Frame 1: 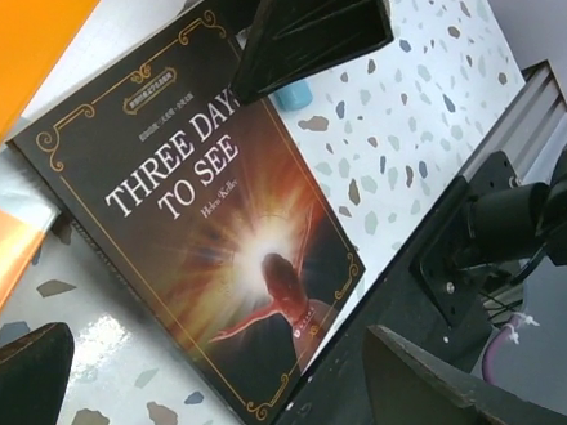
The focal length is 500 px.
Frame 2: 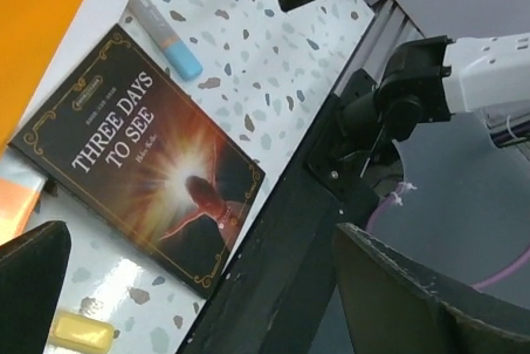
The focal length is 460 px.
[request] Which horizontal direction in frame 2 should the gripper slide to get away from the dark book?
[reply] right
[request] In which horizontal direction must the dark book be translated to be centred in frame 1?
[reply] right
